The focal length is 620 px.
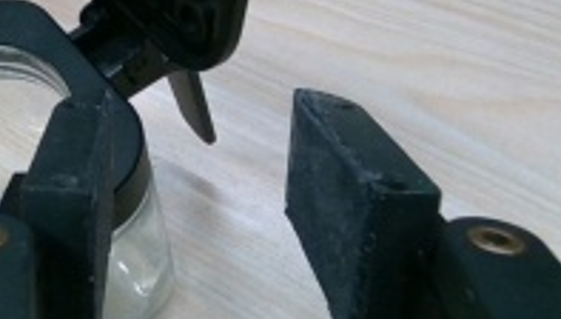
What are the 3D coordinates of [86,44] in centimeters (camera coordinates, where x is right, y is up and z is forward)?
(-4.7, 2.8, 14.5)

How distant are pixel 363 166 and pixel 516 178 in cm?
16.0

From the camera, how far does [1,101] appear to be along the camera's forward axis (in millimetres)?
234

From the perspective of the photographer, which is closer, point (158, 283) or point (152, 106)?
point (158, 283)

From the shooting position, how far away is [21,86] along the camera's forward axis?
0.780ft

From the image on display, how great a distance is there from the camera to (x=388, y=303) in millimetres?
83

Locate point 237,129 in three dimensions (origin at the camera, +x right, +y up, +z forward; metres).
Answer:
(-0.016, 0.011, 0.232)

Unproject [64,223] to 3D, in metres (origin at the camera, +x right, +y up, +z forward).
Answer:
(-0.025, -0.008, 0.071)

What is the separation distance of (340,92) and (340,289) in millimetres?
163

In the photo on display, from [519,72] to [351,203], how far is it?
0.629 feet

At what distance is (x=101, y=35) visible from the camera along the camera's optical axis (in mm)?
146

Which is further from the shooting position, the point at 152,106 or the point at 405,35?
the point at 405,35

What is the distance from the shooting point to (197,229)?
0.209 m

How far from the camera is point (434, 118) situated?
0.784ft

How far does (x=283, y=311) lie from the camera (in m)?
0.197

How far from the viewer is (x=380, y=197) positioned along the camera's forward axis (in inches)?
3.03

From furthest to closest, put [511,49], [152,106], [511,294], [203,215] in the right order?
[511,49], [152,106], [203,215], [511,294]

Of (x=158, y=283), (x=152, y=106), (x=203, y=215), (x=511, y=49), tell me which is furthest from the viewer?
(x=511, y=49)

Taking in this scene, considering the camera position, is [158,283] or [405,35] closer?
[158,283]

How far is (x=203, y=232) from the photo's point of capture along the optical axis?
0.685 feet

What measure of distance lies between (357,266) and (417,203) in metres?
0.011

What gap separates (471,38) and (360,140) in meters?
0.190
